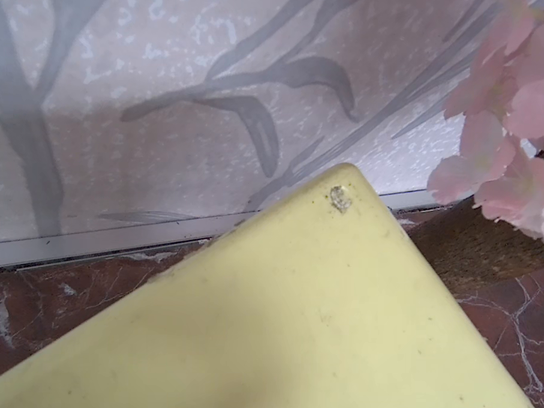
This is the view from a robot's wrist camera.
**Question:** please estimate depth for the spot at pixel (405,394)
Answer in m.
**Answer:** 0.135m

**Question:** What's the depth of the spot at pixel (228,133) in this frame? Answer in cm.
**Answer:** 33.6cm

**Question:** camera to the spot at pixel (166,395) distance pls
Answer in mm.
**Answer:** 104mm

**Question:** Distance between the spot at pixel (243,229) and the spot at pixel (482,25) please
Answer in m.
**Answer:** 0.296m

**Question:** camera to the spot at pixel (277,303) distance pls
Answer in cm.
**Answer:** 13.3cm

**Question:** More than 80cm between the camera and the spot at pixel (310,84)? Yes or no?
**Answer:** no

